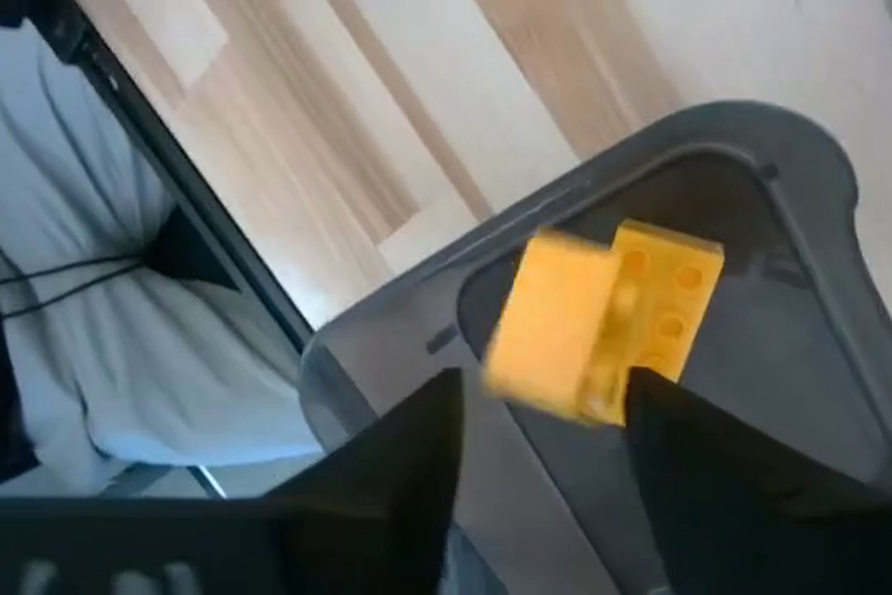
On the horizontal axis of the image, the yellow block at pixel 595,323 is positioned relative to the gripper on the right.
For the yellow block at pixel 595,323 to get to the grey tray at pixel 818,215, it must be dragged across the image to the right.
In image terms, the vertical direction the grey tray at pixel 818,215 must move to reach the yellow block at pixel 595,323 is down.
